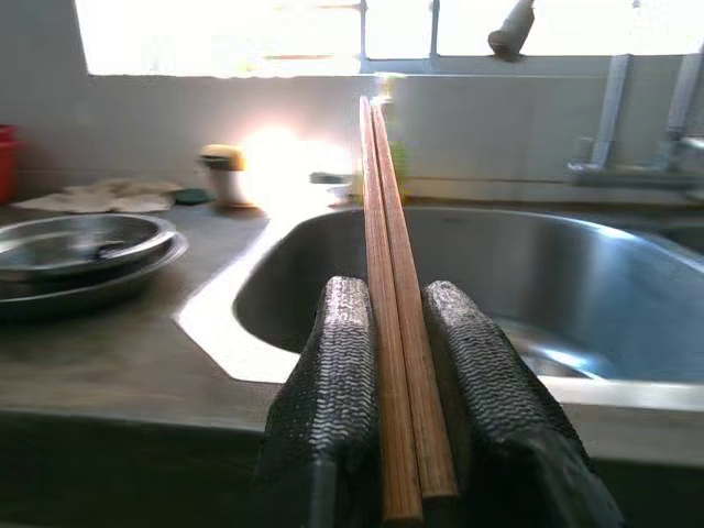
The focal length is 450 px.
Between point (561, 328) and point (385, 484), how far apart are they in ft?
2.070

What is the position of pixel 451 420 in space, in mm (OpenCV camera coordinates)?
(15, 25, 69)

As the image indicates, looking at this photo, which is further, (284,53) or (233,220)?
(284,53)

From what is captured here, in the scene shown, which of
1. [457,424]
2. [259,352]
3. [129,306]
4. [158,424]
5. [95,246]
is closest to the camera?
[457,424]

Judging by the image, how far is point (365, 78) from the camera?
0.693 meters

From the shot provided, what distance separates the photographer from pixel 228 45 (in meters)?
0.808

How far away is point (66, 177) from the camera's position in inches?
32.09

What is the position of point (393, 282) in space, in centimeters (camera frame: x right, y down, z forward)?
(0.9, 0.6, 10.3)

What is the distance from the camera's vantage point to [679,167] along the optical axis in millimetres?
579

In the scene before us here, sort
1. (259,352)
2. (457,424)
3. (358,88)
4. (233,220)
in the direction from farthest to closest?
(358,88) → (233,220) → (259,352) → (457,424)

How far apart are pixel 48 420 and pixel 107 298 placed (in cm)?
11.9

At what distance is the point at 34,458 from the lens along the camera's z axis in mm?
219

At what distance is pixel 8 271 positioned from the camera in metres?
0.278

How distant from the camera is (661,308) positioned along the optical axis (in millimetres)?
488

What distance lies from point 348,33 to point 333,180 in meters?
0.268

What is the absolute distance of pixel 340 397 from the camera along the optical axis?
0.061 meters

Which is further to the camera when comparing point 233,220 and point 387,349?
point 233,220

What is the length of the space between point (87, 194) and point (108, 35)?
29.8cm

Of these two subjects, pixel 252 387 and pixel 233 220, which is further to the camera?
pixel 233 220

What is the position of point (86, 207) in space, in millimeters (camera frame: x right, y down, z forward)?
(-391, -71, 647)

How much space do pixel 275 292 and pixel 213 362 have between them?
0.758 ft

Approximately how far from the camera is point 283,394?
0.215 feet

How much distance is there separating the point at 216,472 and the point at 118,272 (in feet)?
0.559
